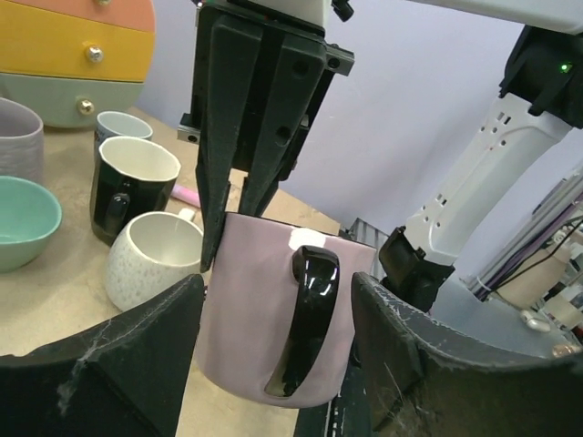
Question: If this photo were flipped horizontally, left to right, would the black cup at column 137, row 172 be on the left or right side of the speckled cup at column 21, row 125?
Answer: left

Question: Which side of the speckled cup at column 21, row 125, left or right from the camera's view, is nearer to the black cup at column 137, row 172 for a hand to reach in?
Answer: right

